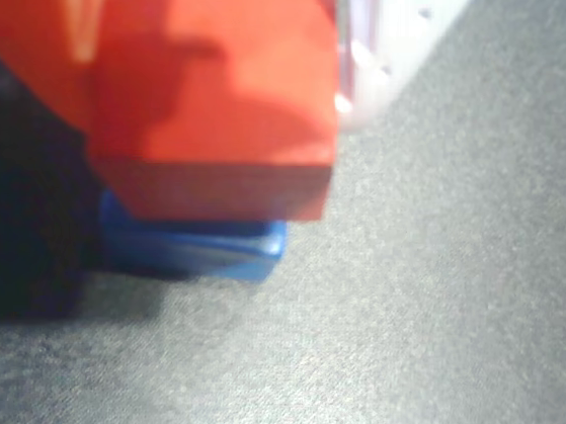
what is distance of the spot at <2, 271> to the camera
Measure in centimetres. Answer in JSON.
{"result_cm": 7.6}
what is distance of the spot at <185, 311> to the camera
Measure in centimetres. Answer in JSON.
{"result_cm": 7.7}
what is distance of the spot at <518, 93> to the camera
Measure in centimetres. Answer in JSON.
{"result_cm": 10.0}
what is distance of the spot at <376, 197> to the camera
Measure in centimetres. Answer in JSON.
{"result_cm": 8.7}
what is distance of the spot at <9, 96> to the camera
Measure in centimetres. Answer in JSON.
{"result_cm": 8.2}
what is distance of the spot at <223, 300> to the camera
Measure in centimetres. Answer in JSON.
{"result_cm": 7.9}
